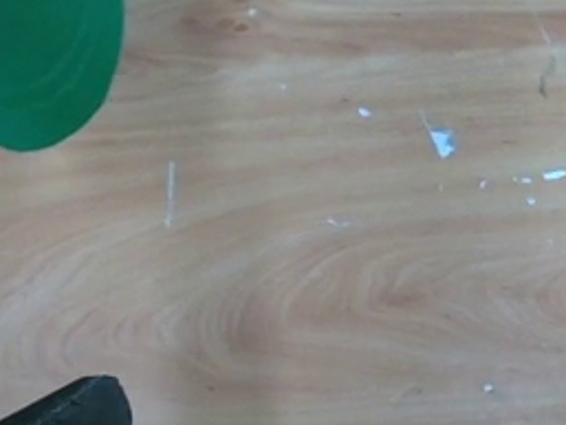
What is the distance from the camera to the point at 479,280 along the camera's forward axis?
12.56 inches

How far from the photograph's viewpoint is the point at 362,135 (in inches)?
12.91

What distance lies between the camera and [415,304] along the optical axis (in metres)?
0.32

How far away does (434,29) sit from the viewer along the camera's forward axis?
1.108 ft

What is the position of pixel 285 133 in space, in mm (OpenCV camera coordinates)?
(2, -26, 327)

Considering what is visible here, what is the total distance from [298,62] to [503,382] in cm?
12.9

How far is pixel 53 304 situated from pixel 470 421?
0.14m

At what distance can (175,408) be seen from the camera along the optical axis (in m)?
0.31

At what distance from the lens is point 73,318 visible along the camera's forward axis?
0.31m

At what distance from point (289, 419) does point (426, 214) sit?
0.272ft

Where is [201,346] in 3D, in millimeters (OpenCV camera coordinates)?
(-26, 44, 310)

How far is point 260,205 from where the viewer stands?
0.32 m

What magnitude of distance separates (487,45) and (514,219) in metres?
0.06

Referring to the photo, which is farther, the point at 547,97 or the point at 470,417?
the point at 547,97

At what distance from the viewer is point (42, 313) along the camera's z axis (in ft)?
1.02

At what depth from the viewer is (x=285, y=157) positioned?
0.33m

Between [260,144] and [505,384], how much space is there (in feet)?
0.38

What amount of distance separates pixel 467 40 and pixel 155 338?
14.9cm

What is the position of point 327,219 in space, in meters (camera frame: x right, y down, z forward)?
(0.016, 0.003, 0.321)
